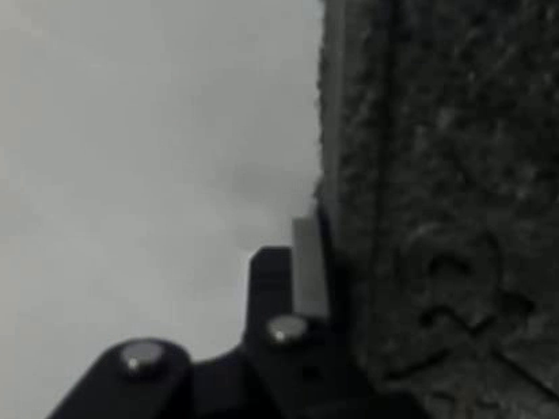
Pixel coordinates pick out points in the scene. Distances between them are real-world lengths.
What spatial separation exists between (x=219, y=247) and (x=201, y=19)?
4.3 centimetres

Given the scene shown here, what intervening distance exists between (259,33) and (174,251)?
0.043 meters

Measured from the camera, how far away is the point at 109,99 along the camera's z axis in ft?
0.505

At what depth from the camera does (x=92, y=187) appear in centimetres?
16.1

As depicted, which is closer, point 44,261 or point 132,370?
point 132,370

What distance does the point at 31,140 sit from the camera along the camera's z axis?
6.10 inches

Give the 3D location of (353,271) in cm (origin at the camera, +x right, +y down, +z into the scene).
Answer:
(1.2, 1.0, 14.4)

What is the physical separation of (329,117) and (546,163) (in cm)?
3.4

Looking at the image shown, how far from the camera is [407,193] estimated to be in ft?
0.454

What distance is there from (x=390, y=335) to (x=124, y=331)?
54 millimetres

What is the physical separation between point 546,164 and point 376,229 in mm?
27

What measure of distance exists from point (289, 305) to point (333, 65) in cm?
3.6

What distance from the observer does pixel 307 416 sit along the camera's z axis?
4.11 inches

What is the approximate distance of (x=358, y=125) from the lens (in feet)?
0.438

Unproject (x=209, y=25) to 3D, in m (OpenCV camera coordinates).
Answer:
(-0.011, -0.030, 0.151)

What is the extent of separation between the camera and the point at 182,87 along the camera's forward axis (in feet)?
0.508

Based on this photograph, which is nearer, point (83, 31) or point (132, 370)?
point (132, 370)

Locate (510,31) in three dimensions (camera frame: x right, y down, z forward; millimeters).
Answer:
(32, -25, 128)

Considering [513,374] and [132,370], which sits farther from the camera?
[513,374]

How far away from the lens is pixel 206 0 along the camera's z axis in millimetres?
149

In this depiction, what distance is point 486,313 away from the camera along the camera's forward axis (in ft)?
0.485
